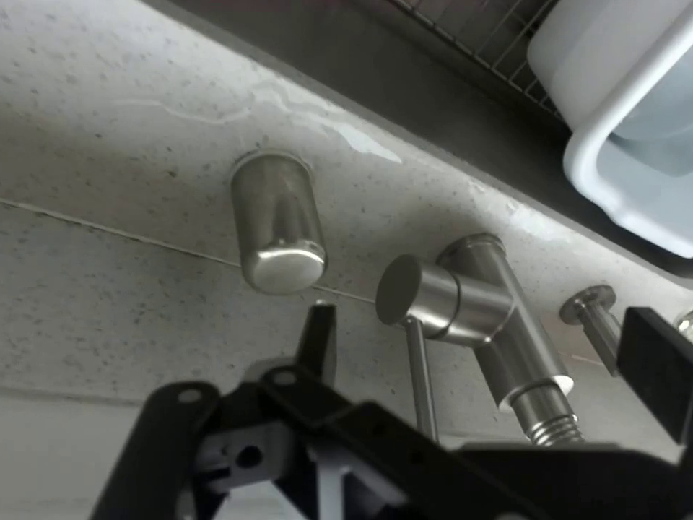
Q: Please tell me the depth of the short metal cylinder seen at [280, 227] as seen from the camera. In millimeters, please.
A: approximately 253 millimeters
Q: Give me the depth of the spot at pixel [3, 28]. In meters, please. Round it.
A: approximately 0.22 meters
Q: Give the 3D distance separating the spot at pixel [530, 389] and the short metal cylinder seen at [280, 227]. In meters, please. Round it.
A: approximately 0.17 meters
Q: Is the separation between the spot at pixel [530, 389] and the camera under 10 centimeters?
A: no
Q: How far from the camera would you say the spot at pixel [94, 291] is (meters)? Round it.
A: approximately 0.27 meters
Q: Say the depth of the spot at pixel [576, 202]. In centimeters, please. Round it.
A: approximately 44 centimeters
